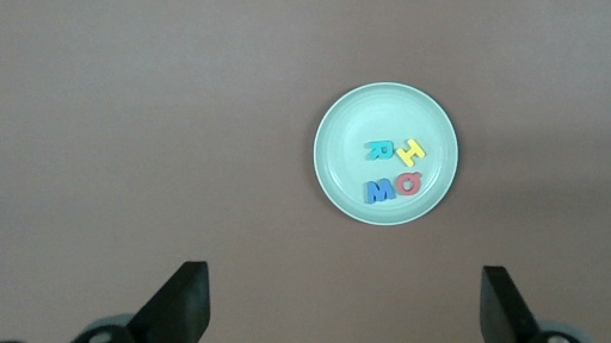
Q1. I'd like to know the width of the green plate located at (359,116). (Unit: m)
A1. roughly 0.202 m

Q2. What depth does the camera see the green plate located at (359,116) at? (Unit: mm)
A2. roughly 657 mm

